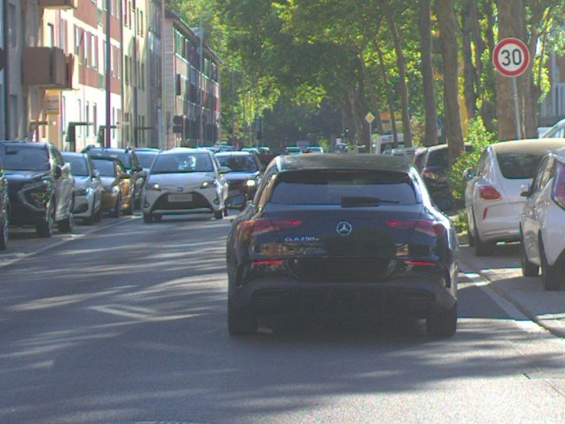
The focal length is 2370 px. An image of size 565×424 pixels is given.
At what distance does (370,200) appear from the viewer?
17.5 meters

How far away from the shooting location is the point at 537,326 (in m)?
20.4

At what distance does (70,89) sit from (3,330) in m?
60.4

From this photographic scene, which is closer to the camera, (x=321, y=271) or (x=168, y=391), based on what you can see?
(x=168, y=391)

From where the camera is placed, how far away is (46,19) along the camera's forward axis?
74.1 m

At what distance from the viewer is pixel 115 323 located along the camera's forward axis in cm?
2042

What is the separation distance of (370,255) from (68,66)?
56.1 meters

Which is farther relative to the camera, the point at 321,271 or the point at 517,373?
the point at 321,271

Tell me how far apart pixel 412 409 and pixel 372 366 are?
111 inches

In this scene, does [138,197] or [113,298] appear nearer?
[113,298]

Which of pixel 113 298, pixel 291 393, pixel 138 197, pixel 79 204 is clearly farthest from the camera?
pixel 138 197

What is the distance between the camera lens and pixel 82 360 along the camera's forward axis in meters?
16.6

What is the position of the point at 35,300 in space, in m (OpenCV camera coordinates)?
(-2.50, 0.89, 24.18)

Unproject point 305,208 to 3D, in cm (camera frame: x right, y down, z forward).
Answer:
(17, -3, 1759)

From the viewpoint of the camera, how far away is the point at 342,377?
49.1 feet

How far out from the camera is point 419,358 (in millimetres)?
16584

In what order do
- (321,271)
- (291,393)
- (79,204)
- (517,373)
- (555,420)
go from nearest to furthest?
(555,420), (291,393), (517,373), (321,271), (79,204)

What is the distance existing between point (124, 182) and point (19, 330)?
33.4m

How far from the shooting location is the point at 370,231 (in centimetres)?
1730

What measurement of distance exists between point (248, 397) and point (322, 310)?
13.6 feet

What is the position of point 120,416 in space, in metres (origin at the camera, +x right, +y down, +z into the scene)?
(-0.86, 1.08, 12.68)

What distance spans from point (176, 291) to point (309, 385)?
9.96 meters

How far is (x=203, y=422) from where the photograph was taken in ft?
40.4
